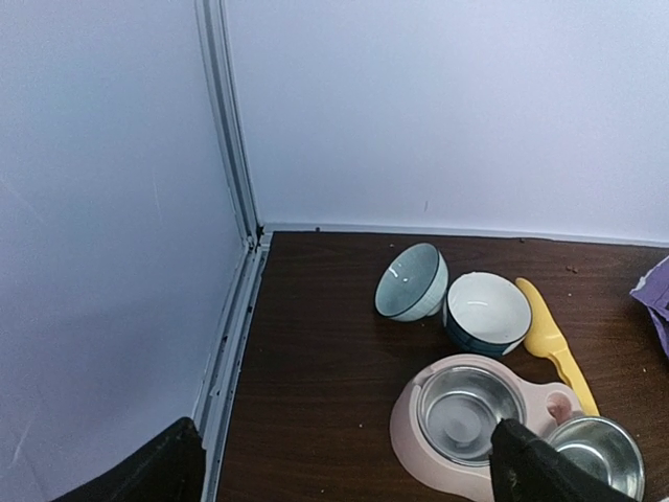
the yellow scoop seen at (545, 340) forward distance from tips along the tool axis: 24.9 centimeters.
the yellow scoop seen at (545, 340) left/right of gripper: Right.
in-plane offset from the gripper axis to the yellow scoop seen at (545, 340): Right by 24.9 centimeters; down by 16.1 centimeters.
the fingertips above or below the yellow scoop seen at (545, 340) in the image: Below.
